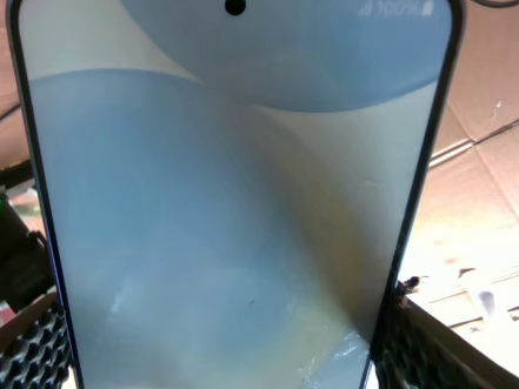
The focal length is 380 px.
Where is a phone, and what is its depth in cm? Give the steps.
Location: (234, 89)
Edges: (37, 179), (423, 179)
Apparent size = 423 - 37 = 386 px
Physical size: about 7.6 cm
Depth = focal length * physical size / apparent size = 380 * 7.6 / 386 = 7.5 cm
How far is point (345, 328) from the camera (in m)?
0.089
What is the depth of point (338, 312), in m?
0.087
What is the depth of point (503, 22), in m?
0.699
